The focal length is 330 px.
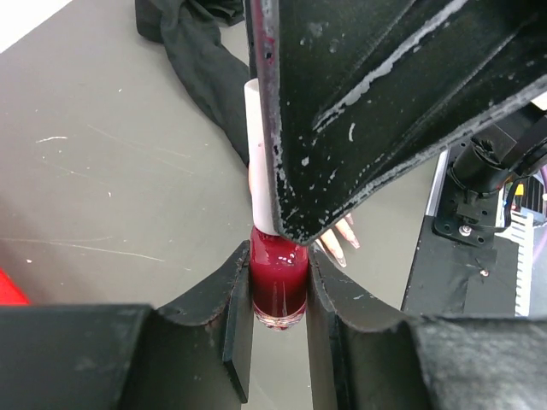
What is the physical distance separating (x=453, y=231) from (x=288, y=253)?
1.187ft

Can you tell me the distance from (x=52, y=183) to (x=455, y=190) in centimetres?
51.7

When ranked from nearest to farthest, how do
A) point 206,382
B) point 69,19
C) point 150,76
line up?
point 206,382 < point 150,76 < point 69,19

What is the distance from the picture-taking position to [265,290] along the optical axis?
0.355 ft

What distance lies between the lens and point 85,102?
0.496m

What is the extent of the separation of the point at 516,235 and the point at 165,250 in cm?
42.4

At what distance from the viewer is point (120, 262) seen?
0.376 meters

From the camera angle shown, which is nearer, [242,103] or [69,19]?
[242,103]

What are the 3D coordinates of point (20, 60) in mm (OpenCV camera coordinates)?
(-418, -237, 537)

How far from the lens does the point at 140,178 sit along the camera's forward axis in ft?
1.416

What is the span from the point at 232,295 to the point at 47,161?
0.469 meters

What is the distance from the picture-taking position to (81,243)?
1.266 feet

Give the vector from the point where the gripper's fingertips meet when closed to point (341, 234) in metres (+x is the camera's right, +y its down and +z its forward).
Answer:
(0.075, 0.015, 0.251)

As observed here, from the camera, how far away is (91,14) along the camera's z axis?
23.68 inches

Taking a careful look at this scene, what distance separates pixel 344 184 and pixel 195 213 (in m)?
0.349

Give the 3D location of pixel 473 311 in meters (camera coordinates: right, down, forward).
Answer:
(0.212, 0.114, 0.357)

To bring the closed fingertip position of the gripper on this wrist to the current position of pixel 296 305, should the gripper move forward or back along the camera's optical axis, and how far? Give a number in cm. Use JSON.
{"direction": "back", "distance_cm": 3.5}

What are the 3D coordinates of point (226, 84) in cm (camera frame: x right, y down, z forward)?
(-7.1, -16.6, 45.8)

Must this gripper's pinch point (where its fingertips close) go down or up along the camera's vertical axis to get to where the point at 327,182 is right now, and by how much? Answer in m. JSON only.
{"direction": "up", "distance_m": 0.025}

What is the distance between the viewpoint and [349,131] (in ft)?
0.240

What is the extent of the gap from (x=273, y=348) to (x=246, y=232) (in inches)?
5.23

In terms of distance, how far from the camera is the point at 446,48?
64mm

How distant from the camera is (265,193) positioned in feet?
0.313

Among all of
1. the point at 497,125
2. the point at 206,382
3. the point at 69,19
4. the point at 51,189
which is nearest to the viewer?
the point at 206,382

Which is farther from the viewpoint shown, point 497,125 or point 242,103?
point 242,103

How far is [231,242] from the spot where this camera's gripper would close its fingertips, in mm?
251

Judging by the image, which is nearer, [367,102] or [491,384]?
[491,384]
